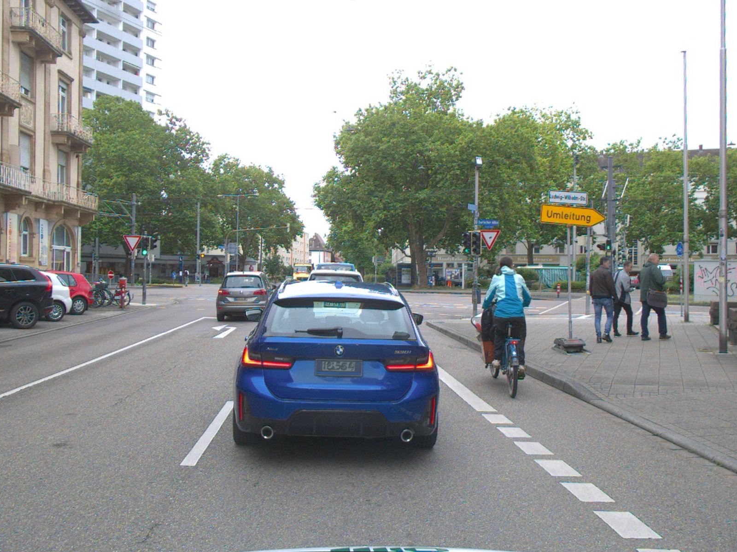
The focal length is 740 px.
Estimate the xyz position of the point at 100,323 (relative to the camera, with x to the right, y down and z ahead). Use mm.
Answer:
(-8362, 1406, 23032)

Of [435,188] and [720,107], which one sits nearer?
[720,107]

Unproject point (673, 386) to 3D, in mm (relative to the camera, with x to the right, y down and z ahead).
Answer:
(4028, 1389, 9949)

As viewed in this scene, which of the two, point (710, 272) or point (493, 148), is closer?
point (710, 272)

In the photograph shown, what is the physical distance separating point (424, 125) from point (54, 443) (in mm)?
64318

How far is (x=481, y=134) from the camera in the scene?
68.3 m

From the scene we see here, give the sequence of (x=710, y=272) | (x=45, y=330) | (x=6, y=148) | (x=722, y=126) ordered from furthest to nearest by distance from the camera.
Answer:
(x=710, y=272), (x=6, y=148), (x=45, y=330), (x=722, y=126)

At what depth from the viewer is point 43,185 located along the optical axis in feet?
118

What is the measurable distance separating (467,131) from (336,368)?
6502 centimetres

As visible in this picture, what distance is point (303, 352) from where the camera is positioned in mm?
5713

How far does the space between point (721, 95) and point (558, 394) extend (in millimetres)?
6864

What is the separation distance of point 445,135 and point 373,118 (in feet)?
23.2

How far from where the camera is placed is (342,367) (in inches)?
229

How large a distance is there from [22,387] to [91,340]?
764 centimetres

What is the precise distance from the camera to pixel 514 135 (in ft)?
231

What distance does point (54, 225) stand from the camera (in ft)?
127

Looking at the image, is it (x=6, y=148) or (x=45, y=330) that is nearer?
(x=45, y=330)

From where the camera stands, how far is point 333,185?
240ft

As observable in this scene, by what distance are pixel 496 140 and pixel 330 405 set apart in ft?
217

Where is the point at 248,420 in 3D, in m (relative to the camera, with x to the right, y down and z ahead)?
(-0.93, 1.06, 5.71)

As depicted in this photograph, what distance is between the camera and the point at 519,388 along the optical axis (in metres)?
9.49

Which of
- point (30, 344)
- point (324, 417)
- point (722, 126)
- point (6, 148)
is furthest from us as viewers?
point (6, 148)

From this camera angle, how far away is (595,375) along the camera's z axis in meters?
10.9
